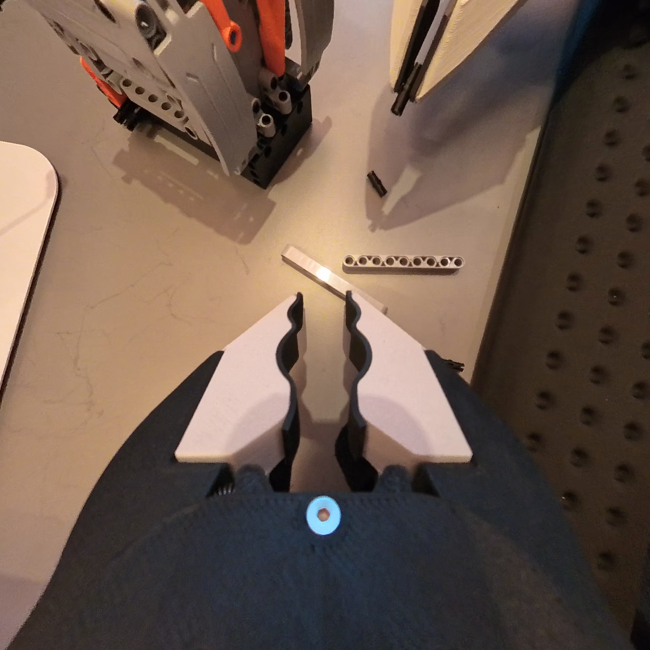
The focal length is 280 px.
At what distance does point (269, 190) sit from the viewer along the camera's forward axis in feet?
0.574

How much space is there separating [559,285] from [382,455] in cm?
14.7

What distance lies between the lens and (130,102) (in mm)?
160

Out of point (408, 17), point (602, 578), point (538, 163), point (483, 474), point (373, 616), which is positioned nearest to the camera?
point (373, 616)

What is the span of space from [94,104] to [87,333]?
0.491 ft

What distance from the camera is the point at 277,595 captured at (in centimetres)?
4.1

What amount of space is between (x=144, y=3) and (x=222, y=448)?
12.5 centimetres

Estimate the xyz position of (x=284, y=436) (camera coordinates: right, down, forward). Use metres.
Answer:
(-0.010, 0.029, 0.070)

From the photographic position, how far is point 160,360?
0.538 feet

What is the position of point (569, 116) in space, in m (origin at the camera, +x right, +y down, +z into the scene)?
(0.145, -0.124, 0.163)

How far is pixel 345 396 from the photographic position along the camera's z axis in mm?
162

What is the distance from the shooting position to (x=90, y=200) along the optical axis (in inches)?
6.82

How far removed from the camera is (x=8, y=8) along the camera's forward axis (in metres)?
0.186

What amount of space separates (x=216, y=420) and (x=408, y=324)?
0.414 ft

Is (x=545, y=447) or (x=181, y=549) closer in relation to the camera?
(x=181, y=549)

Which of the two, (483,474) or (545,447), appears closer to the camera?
(483,474)

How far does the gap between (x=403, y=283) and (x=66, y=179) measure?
22.2 cm

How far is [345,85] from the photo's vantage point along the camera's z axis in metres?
0.182

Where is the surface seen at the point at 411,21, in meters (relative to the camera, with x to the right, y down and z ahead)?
(0.029, -0.103, 0.093)

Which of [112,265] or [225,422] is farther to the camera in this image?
[112,265]

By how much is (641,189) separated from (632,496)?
0.163m

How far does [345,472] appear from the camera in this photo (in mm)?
157

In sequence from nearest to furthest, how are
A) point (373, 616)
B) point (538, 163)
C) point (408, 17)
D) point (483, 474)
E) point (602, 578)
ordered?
point (373, 616) < point (483, 474) < point (408, 17) < point (602, 578) < point (538, 163)
